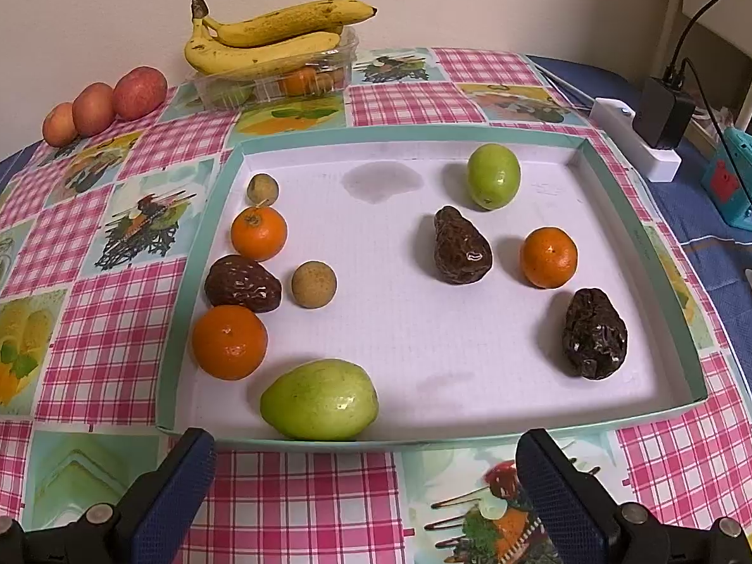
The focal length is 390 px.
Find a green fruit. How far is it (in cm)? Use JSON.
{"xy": [325, 399], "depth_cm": 15.9}
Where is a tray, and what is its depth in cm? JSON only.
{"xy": [468, 363], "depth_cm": 19.8}
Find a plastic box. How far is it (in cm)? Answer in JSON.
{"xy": [226, 91], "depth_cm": 33.7}
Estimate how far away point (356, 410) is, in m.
0.161
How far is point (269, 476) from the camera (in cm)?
17.6
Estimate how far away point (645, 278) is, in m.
0.205
